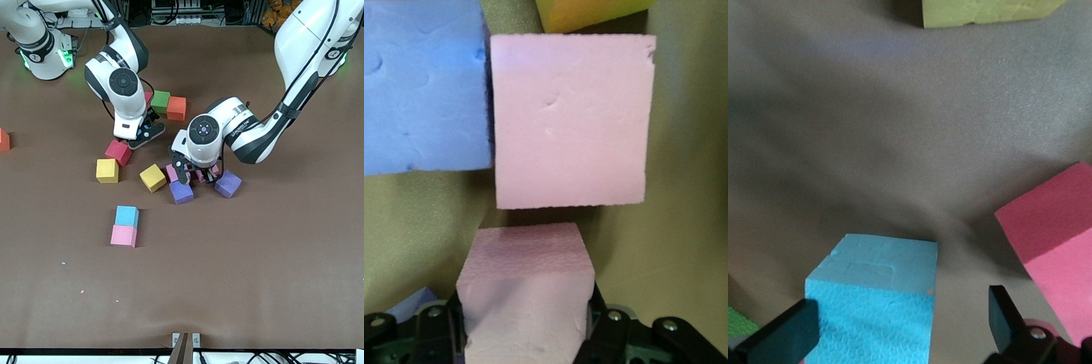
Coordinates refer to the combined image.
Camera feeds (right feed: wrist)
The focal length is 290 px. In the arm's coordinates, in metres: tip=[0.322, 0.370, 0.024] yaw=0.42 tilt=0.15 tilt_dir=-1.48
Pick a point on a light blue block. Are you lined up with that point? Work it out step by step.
Light blue block: pixel (876, 302)
Where the gripper would land: (902, 289)
Offset right in the image ≈ -0.010 m
Offset up in the image ≈ 0.013 m, ignoring height (the point only appears below the landing spot because of the viewpoint)
Image right, in the arm's axes = (cos(yaw), sin(yaw)) = (cos(0.42), sin(0.42)) = (0.913, 0.408)
Image up, in the arm's axes = (-sin(yaw), cos(yaw)) = (-0.408, 0.913)
Move = offset right × image right + offset up × image up = -0.010 × (0.913, 0.408) + 0.013 × (-0.408, 0.913) = (-0.014, 0.008) m
New position = tip + move = (0.322, 0.370) + (-0.014, 0.008) = (0.308, 0.378) m
Length of the move = √((-0.014)² + 0.008²) = 0.016 m
Lined up (within 0.02 m)? 0.016 < 0.02, so yes
